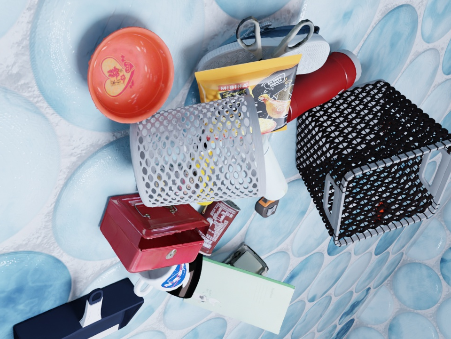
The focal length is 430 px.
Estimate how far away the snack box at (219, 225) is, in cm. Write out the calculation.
Edge pixels: (232, 201), (199, 252)
Real size across the view ≈ 13.2 cm
Size in the image = sqrt((232 - 199)^2 + (252 - 201)^2) = 61 px
Distance from the camera = focal length * real size / size in the image = 430 * 13.2 / 61 = 93.0 cm
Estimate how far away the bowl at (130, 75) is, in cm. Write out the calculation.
Edge pixels: (130, 26), (130, 123)
Real size across the view ≈ 13.4 cm
Size in the image = 123 - 26 = 97 px
Distance from the camera = focal length * real size / size in the image = 430 * 13.4 / 97 = 59.4 cm
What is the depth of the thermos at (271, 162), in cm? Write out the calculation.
Edge pixels: (270, 134), (260, 197)
Real size across the view ≈ 13.9 cm
Size in the image = sqrt((270 - 260)^2 + (197 - 134)^2) = 64 px
Distance from the camera = focal length * real size / size in the image = 430 * 13.9 / 64 = 93.4 cm
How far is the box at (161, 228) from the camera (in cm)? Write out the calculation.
Edge pixels: (100, 228), (208, 228)
Real size across the view ≈ 19.4 cm
Size in the image = 208 - 100 = 108 px
Distance from the camera = focal length * real size / size in the image = 430 * 19.4 / 108 = 77.2 cm
